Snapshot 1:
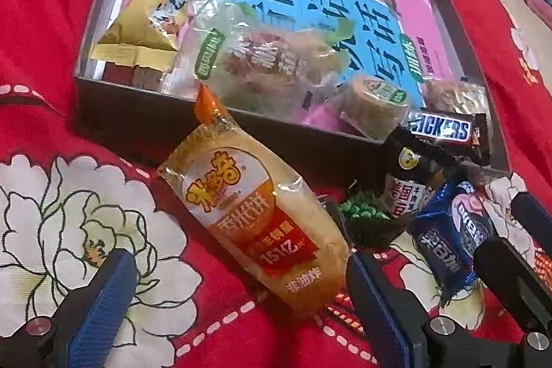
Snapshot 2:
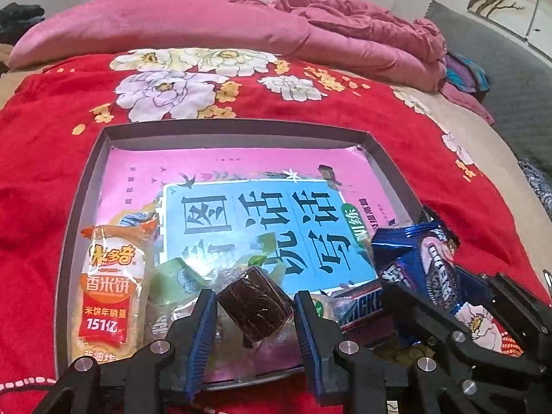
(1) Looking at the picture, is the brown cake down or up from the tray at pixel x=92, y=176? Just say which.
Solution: Down.
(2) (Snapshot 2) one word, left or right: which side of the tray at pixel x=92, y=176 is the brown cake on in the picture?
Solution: Right.
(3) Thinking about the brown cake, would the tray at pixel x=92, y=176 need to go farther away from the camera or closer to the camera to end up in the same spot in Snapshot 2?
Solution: Closer.
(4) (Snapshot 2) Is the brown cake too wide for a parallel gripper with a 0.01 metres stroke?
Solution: Yes.
